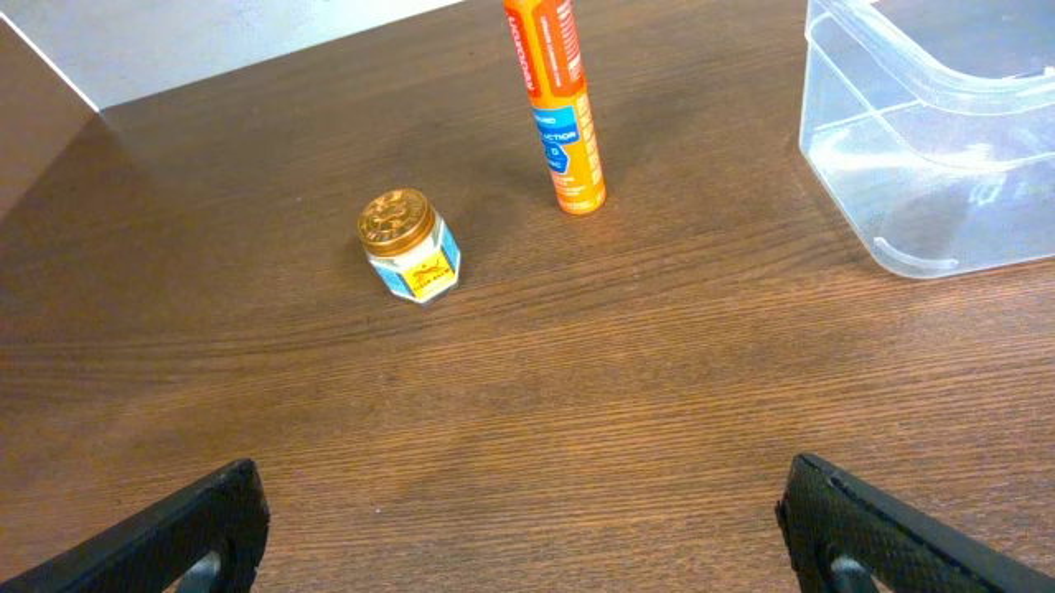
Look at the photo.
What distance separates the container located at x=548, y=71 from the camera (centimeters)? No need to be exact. I'd say 24 cm.
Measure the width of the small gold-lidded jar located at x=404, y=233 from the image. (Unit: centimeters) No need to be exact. Probably around 4 cm.
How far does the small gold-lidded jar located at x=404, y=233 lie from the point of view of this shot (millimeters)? That's 261 mm.
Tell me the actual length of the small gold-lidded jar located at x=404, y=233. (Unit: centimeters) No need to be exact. My estimate is 6 cm.
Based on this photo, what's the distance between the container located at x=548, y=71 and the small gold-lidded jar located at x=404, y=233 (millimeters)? Around 101 mm, point to point.
